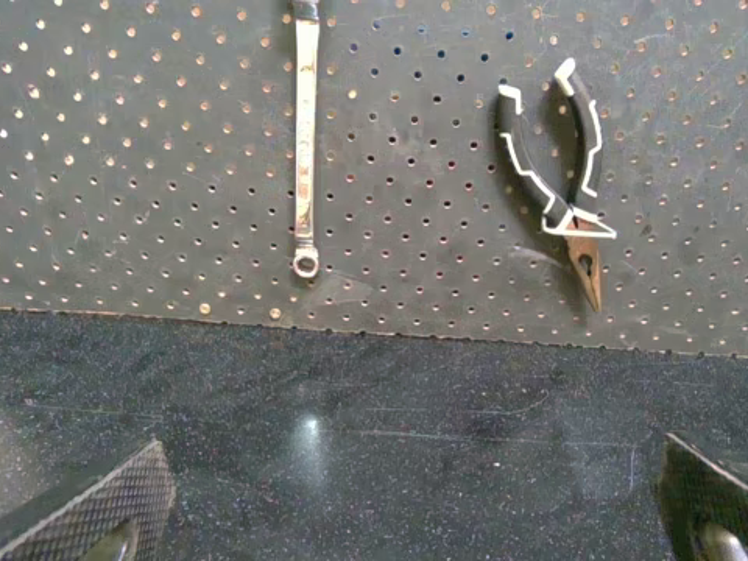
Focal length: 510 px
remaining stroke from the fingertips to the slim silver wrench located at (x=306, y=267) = 24.9 centimetres
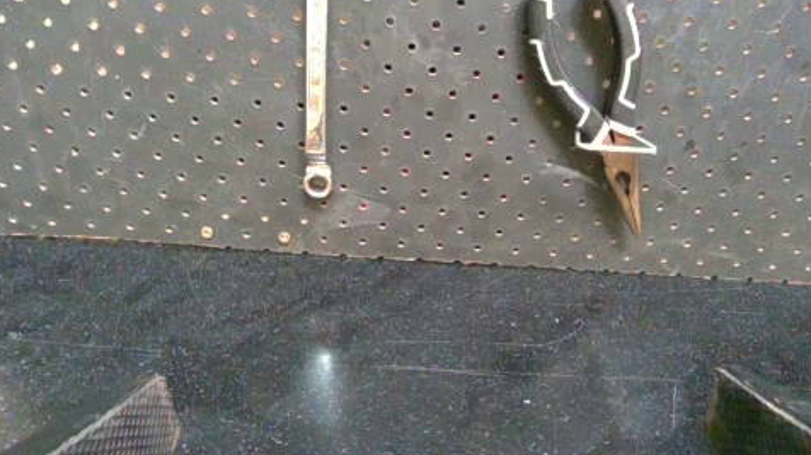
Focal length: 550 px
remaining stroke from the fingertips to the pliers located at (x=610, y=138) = 24.5 centimetres
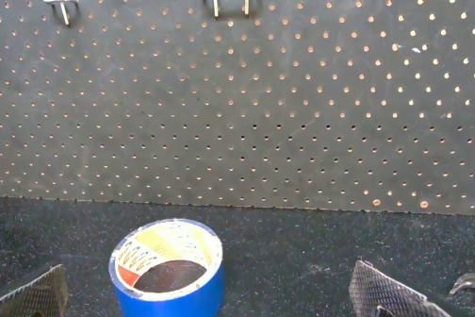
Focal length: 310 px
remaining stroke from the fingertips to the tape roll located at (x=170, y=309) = 7.8 centimetres
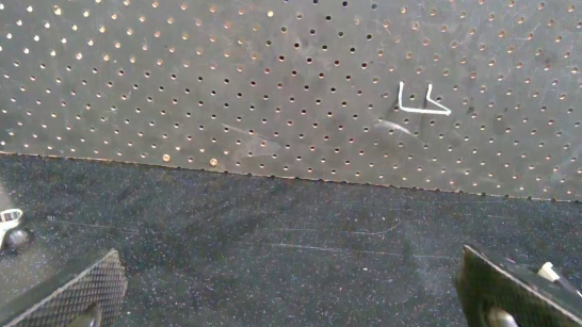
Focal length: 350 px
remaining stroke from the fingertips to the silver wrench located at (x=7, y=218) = 15.3 centimetres
